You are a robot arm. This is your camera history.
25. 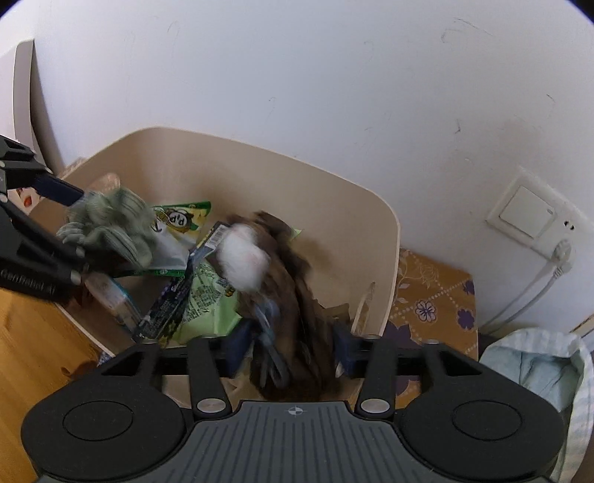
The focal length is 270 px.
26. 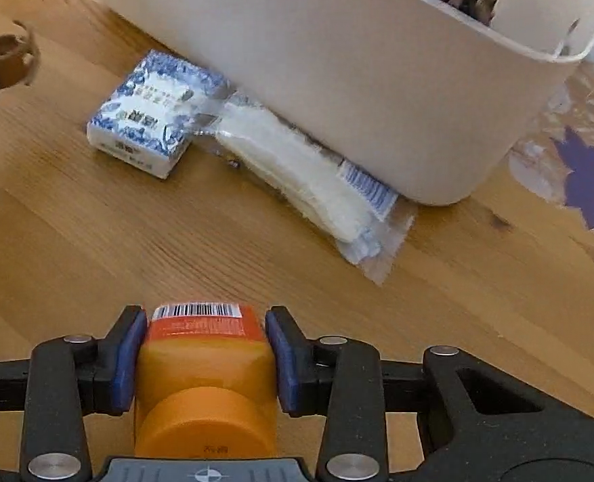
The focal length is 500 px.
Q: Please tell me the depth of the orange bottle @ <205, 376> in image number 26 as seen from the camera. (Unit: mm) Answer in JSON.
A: {"answer_mm": 102}
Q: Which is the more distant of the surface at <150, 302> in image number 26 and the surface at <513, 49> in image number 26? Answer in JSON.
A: {"answer": "surface at <150, 302> in image number 26"}
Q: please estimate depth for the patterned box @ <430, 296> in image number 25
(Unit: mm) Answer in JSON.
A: {"answer_mm": 311}
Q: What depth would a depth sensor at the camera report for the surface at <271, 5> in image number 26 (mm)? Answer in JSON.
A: {"answer_mm": 195}
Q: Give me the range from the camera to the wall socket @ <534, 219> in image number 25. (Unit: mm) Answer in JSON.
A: {"answer_mm": 235}
